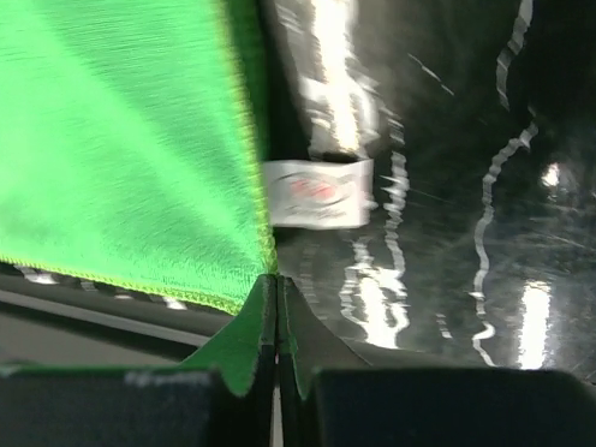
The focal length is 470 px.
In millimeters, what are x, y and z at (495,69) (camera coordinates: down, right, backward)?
(-38, 48, -116)

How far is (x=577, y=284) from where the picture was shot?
0.449 feet

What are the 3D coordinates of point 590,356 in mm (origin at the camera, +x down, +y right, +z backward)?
(41, 91, -148)

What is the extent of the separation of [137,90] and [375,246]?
0.103 m

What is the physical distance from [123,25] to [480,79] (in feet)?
0.384

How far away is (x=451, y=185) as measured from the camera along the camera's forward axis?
13.7 centimetres

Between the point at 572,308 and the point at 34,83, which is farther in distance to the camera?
the point at 34,83

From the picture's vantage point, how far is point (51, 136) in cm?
20.3

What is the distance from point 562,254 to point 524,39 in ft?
0.199

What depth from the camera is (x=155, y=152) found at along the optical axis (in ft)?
0.602

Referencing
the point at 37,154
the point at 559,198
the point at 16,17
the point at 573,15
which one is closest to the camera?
the point at 573,15

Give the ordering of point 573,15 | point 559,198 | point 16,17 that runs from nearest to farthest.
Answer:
point 573,15 < point 559,198 < point 16,17

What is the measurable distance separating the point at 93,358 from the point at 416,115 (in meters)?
0.266

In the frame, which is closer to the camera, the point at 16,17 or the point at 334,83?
the point at 334,83

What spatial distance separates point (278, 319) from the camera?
106mm

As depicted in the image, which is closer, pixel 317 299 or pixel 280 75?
pixel 280 75

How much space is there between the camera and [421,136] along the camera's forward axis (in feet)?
0.435

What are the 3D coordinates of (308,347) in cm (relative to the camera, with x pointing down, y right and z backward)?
(2.3, 0.2, -8.8)

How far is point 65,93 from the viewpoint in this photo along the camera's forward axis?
187 mm

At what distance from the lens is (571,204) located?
4.95 inches

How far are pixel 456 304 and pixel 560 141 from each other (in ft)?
0.209

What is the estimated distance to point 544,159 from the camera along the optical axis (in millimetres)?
122

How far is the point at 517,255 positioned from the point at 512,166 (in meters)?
0.029
